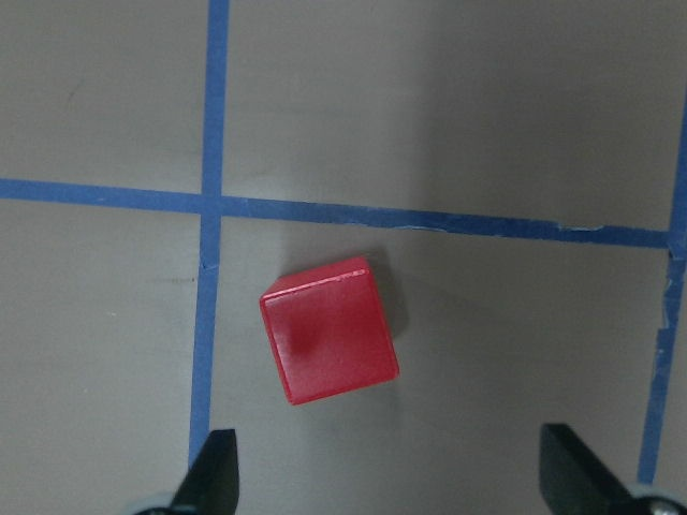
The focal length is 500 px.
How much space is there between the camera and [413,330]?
0.842 feet

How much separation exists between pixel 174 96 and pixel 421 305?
0.16 meters

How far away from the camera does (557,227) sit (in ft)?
0.82

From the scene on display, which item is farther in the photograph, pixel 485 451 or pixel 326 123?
pixel 485 451

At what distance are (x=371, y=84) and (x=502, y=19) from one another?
0.229ft

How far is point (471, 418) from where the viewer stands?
263 millimetres

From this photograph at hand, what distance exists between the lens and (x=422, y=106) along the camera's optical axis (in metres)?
0.24

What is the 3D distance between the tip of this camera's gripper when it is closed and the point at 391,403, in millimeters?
104

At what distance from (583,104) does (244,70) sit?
16.6 centimetres

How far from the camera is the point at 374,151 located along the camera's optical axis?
0.806 feet

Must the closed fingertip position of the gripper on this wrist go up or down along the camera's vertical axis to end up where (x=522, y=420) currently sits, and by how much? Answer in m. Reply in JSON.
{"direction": "down", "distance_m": 0.027}

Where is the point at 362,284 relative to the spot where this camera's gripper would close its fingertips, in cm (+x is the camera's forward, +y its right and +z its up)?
(4.3, -0.6, 4.7)

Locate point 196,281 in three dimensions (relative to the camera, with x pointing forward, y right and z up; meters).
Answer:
(0.252, -0.076, -0.011)

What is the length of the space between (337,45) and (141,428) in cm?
21.9

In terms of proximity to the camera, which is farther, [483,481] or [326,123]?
[483,481]

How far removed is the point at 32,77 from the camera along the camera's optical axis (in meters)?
0.24

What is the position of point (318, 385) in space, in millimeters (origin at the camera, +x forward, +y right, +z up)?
(209, -12, -53)

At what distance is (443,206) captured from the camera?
0.817 ft

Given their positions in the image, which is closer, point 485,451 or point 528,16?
point 528,16

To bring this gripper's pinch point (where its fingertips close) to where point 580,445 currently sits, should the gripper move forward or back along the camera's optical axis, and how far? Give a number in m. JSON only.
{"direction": "back", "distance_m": 0.032}

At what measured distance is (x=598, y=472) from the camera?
11.6cm

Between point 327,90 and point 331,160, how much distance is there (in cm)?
3.3

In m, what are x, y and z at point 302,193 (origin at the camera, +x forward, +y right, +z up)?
(0.248, -0.022, 0.033)

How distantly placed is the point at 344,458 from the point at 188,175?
168 millimetres

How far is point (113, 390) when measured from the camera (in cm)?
25.9
